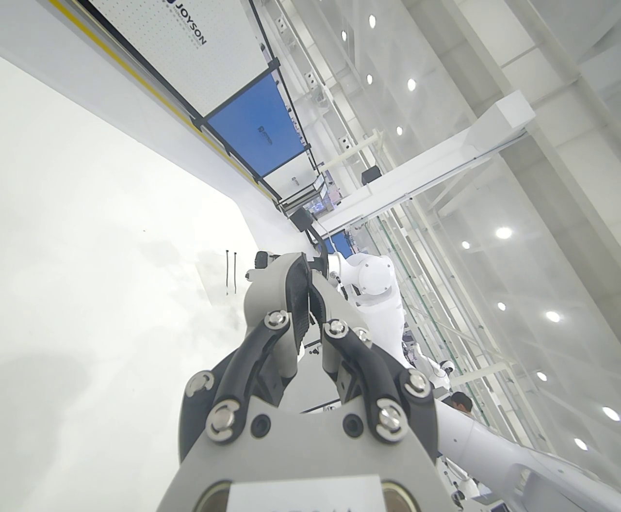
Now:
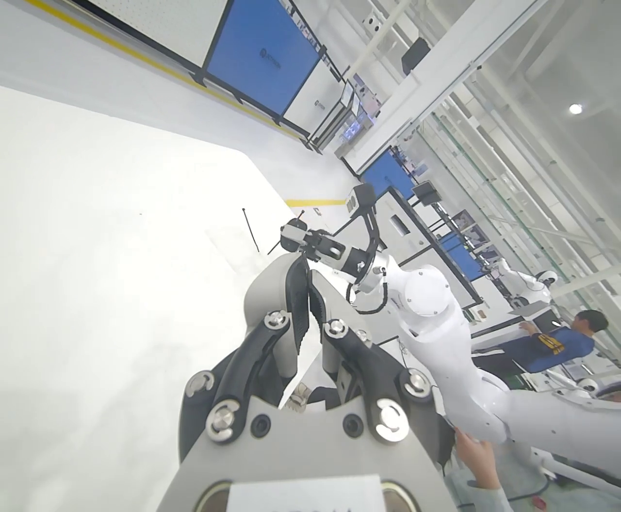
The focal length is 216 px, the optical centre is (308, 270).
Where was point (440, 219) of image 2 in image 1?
hidden
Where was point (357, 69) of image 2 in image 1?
[329, 167]
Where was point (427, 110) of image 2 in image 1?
[374, 213]
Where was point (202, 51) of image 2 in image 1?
[209, 106]
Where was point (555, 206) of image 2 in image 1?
[454, 309]
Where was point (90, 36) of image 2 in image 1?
[108, 50]
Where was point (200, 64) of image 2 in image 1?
[203, 114]
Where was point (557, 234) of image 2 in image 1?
[454, 331]
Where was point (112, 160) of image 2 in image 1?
[134, 179]
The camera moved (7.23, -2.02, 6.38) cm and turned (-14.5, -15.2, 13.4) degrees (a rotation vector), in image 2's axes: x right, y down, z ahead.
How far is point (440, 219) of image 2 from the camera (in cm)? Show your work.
Same point in image 1: hidden, so can't triangulate
Depth by eye ≈ 360.9 cm
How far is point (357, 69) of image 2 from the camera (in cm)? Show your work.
Same point in image 1: (329, 167)
Lens distortion: small
Without the rotation = (329, 167) rotated by (14.5, 15.2, -13.4) degrees = (360, 70)
Parallax in x = 360 - 357 = 3 px, too small to triangulate
Depth by eye ≈ 356.5 cm
